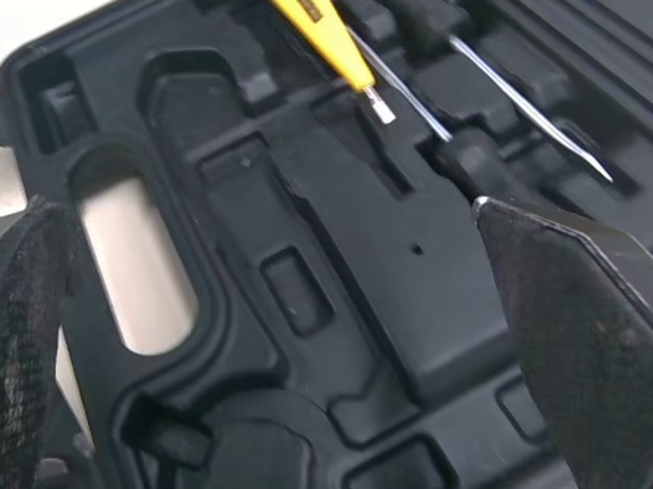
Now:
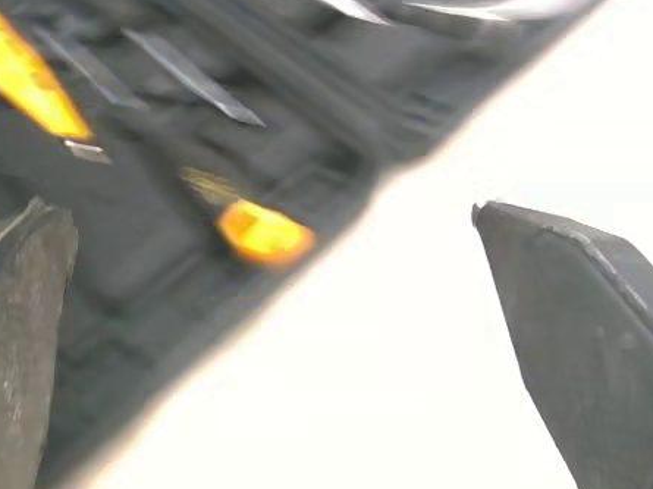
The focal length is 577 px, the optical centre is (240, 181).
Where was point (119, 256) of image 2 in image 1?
[445, 339]
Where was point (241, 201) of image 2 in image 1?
hidden
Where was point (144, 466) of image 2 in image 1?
out of view
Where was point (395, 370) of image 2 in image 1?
out of view
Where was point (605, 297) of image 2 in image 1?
on the gripper
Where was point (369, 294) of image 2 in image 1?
out of view
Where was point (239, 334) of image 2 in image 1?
out of view
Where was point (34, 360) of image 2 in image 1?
on the gripper
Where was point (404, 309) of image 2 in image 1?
out of view
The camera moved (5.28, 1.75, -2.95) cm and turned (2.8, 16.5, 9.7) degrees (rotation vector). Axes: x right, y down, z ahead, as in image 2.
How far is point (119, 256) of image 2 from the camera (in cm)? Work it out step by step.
In image 1: (445, 339)
Lens distortion: small
Corrected for the turn = (445, 339) rotated by (-2.8, -16.5, -9.7) degrees = (297, 337)
Disparity in x = 297 − 119 = 178 px
Pixels from centre = 297 − 240 = 57 px
Depth = (focal length × move right − pixels from centre × move ahead) ÷ disparity = (577 × 5.28 − 57 × (-2.95)) ÷ 178 = (3046.56 − (-168.15)) ÷ 178 = 3214.71 ÷ 178 = 18.1 cm
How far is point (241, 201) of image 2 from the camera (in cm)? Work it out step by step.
In image 1: hidden, so can't triangulate
Estimated depth ≈ 18.7 cm
